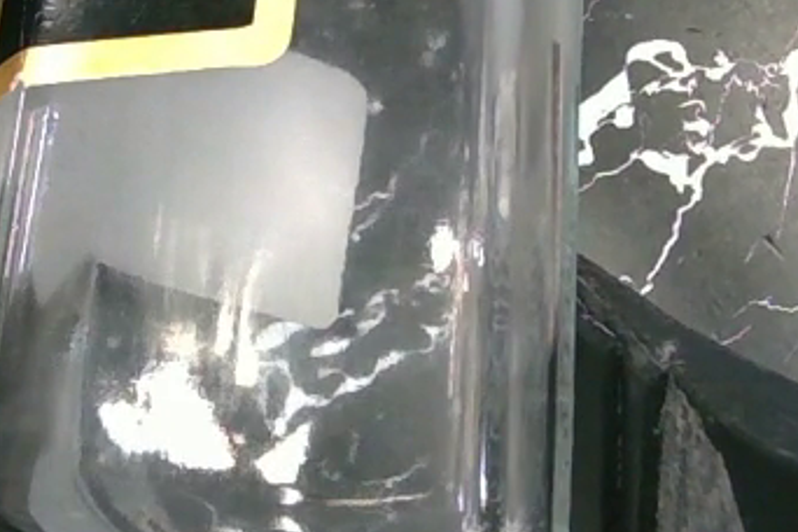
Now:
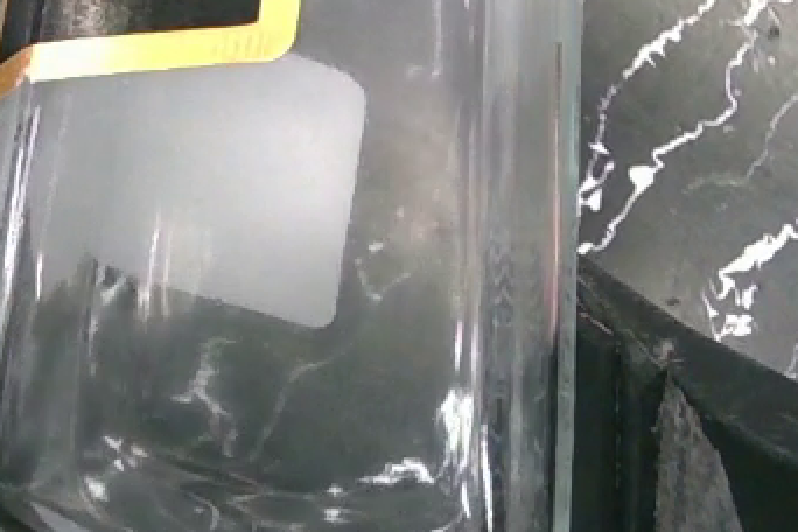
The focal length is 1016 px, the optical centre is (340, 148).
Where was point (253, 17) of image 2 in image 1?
moved
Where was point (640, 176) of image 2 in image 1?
out of view
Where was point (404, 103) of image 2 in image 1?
moved
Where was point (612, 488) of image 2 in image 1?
on the gripper
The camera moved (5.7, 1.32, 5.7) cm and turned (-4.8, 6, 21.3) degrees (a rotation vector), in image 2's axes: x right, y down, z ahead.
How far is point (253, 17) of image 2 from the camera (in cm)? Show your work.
In image 1: it moved, so can't triangulate
Depth ≈ 10.1 cm
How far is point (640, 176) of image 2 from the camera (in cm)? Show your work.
In image 1: out of view, so can't triangulate
Depth ≈ 30.3 cm
